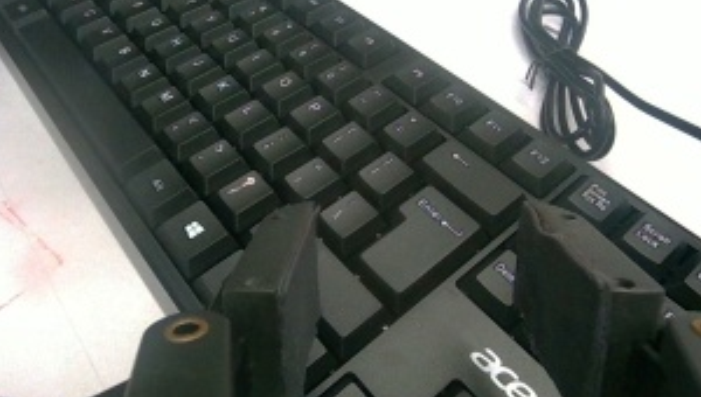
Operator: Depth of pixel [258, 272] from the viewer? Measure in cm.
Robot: 7.8 cm.
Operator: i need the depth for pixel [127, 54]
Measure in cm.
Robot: 20.9 cm.
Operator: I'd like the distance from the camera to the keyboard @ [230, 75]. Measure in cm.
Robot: 19.6 cm.
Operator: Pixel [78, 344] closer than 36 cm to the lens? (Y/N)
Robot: Y.
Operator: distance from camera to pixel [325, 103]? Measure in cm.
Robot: 18.2 cm.
